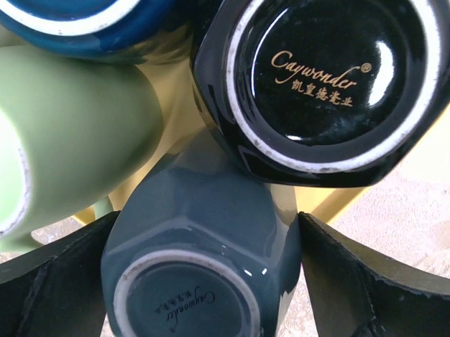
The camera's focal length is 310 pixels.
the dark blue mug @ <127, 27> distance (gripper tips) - 8.8 centimeters.
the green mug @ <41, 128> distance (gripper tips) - 8.0 centimeters.
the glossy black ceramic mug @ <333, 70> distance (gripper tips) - 9.7 centimeters.
